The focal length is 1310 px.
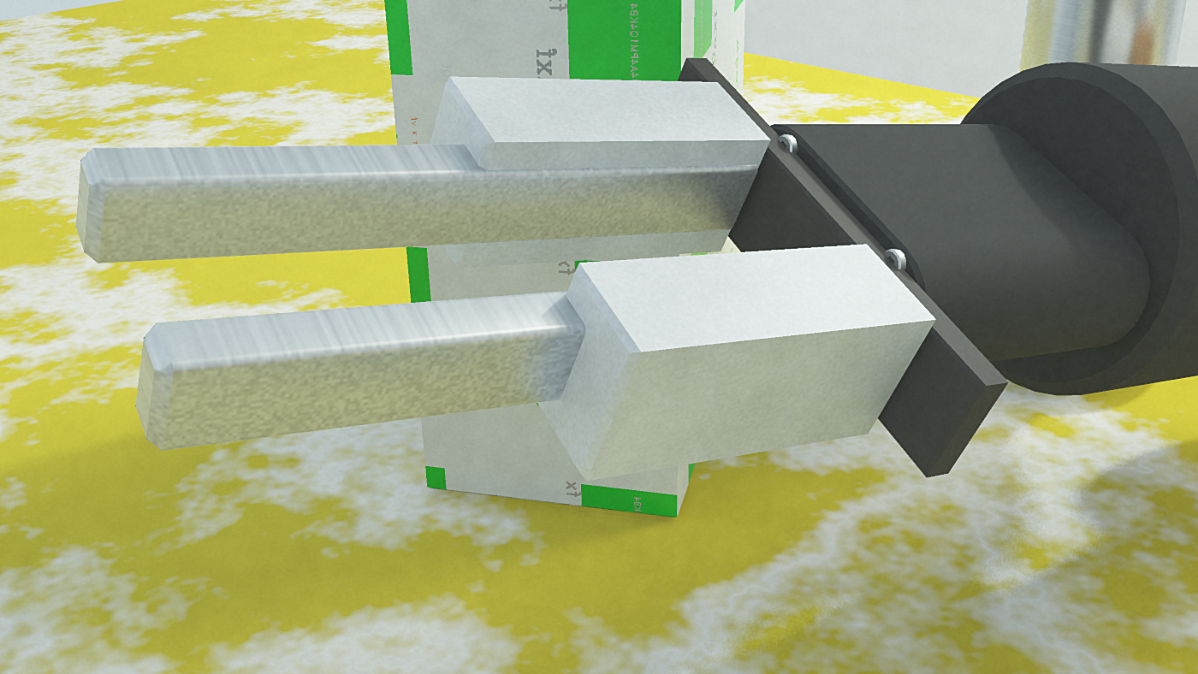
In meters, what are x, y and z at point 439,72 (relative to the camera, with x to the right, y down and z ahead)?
(-0.036, -0.060, 0.296)

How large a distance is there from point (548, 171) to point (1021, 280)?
85 millimetres

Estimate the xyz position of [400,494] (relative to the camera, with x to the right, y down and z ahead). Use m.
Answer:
(-0.052, 0.041, 0.346)

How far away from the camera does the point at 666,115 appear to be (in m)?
0.231

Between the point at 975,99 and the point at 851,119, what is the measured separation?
0.076 meters

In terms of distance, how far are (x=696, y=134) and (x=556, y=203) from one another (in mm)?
29

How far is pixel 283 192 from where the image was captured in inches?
7.60

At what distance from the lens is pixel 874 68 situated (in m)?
3.095

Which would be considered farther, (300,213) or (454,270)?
(454,270)

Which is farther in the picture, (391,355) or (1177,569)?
(1177,569)

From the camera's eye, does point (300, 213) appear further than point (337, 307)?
No

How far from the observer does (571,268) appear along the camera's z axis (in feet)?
1.015

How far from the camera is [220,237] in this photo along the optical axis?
0.193 m

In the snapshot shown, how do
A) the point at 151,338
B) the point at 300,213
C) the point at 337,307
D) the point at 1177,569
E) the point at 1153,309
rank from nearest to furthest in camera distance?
the point at 151,338, the point at 300,213, the point at 1153,309, the point at 1177,569, the point at 337,307

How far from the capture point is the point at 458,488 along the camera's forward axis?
13.58 inches

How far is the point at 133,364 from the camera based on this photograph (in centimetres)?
41.8

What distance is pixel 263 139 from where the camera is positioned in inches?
25.04

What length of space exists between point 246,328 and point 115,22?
80.3 cm

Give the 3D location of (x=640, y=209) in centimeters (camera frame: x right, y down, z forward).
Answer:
(0.7, -2.2, 23.1)

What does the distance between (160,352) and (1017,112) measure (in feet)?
0.613

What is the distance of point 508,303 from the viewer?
185 millimetres

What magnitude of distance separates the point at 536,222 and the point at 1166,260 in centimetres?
12.0

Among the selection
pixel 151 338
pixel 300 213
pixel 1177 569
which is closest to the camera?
pixel 151 338
